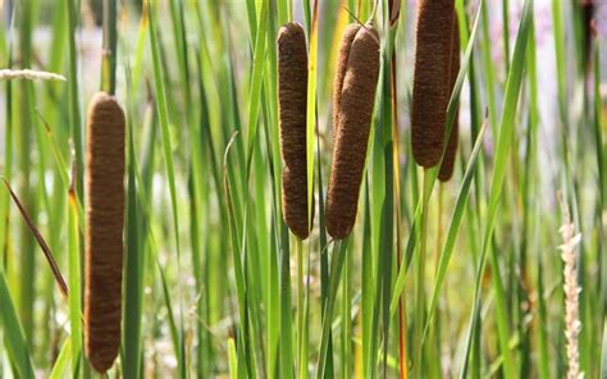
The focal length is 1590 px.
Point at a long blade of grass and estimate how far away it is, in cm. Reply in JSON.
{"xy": [453, 225], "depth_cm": 114.6}
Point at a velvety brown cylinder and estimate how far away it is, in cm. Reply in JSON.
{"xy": [103, 231], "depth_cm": 92.6}
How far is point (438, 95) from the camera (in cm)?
107.3
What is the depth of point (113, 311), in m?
0.951
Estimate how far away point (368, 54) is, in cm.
101.9
